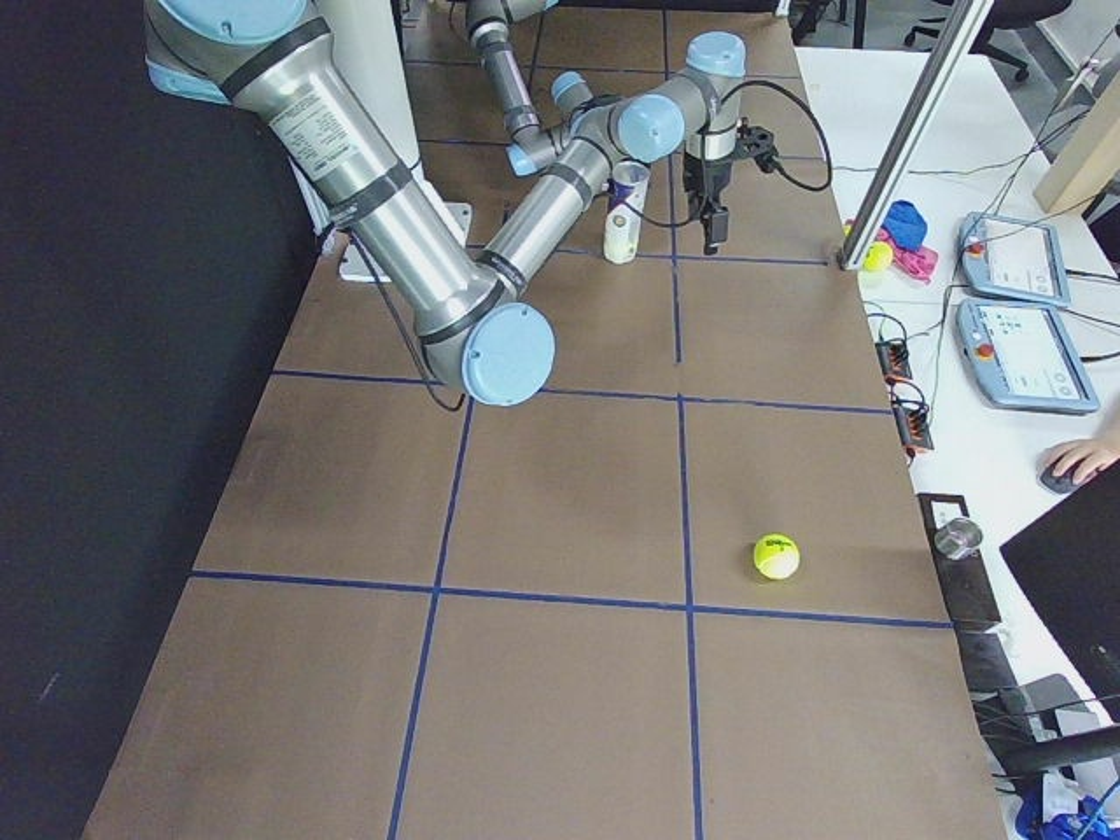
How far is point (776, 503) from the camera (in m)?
1.112
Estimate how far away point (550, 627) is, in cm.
98.8
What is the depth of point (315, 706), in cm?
92.5
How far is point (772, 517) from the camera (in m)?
1.093
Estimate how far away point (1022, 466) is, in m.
1.266
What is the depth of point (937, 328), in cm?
147.4
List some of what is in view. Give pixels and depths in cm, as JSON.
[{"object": "yellow tennis ball", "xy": [776, 555], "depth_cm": 99.6}, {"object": "black computer mouse", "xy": [1043, 473], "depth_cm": 125.0}, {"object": "yellow spare tennis ball", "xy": [877, 256], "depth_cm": 154.8}, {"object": "blue cloth", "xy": [903, 221], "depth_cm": 166.6}, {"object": "small metal cup", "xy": [954, 538], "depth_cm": 108.0}, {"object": "orange black connector box", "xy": [893, 354], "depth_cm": 137.8}]
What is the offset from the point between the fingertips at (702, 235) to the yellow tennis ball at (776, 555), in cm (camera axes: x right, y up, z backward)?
8.9, -52.3, 10.9
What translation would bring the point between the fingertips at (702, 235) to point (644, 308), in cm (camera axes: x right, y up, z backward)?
-6.3, -8.4, -26.6
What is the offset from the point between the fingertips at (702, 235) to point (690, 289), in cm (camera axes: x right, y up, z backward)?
3.9, -3.8, -29.4
